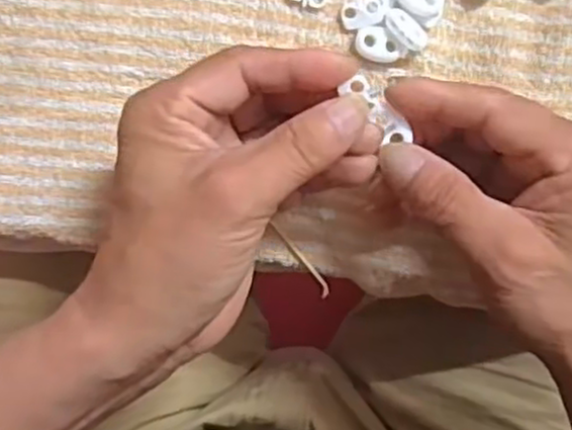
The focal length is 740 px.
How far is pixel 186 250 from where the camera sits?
0.257 m

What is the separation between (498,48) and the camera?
1.117 ft

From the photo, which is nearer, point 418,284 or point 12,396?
point 12,396

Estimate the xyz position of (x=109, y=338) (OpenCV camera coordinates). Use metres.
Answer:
(-0.063, 0.044, 0.266)

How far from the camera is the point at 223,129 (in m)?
0.296

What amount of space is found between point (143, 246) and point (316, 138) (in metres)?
0.073

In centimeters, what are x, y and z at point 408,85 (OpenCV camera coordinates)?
(4.8, -5.0, 28.6)

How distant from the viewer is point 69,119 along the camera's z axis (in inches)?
13.15

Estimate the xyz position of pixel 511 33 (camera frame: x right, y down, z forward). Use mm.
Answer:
(105, -84, 341)

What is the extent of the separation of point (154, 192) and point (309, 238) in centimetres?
10.5

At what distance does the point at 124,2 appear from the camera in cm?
32.8

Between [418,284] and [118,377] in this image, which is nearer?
[118,377]

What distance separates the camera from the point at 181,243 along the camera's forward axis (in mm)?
257

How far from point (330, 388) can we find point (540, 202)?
0.690 ft

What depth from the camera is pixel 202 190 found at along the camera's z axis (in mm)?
257

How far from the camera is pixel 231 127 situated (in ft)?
0.983

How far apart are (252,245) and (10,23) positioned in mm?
158

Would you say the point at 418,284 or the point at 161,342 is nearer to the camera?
the point at 161,342

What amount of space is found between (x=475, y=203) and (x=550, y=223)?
0.027 metres

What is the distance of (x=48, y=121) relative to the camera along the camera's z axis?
13.11 inches

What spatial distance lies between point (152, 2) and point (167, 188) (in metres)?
0.111
